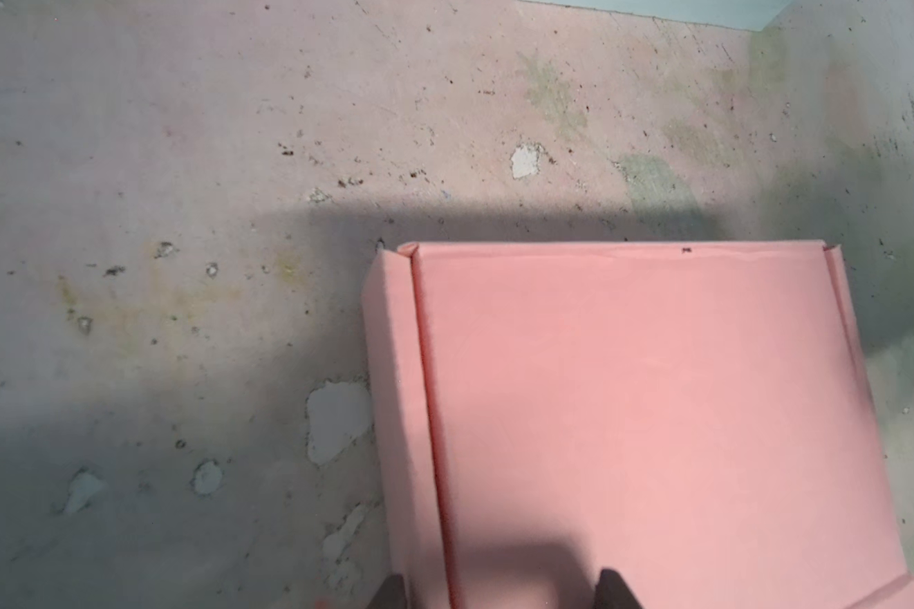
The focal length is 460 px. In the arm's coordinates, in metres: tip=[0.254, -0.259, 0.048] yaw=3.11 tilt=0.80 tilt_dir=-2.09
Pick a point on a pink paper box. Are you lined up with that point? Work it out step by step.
Pink paper box: at (622, 397)
Going straight down, the gripper lands at: (492, 595)
Gap right in the picture ~ 0.033 m
Gap up in the picture ~ 0.038 m
Picture right, in the arm's axes = (cos(yaw), sin(yaw)) = (cos(3.11), sin(3.11)) = (-1.000, 0.032)
Picture up, in the arm's axes = (-sin(yaw), cos(yaw)) = (-0.032, -1.000)
Move = gap right * picture right + gap up * picture up = 0.033 * (-1.000, 0.032) + 0.038 * (-0.032, -1.000) = (-0.034, -0.037) m
New position = tip + move = (0.254, -0.259) + (-0.034, -0.037) = (0.220, -0.296) m
Length of the move = sqrt((-0.034)**2 + (-0.037)**2) = 0.050 m
Lined up (within 0.02 m)? 0.050 >= 0.02, so no
